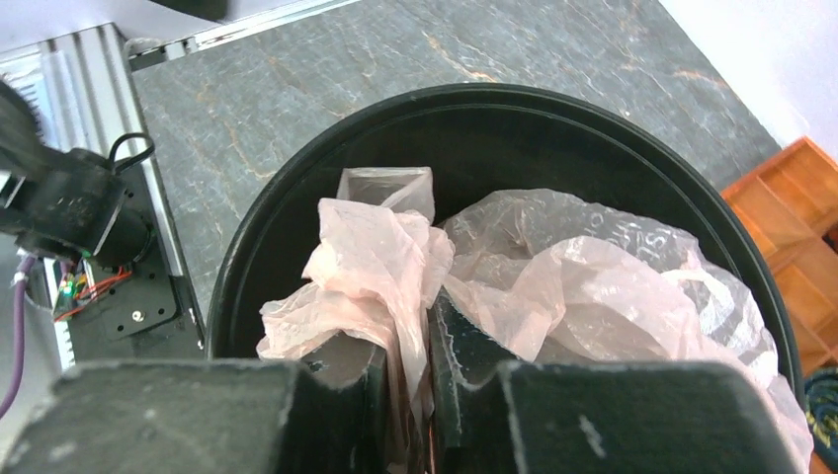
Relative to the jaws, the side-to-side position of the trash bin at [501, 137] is 4.7 centimeters right.
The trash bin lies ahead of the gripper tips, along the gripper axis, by 10.6 centimeters.
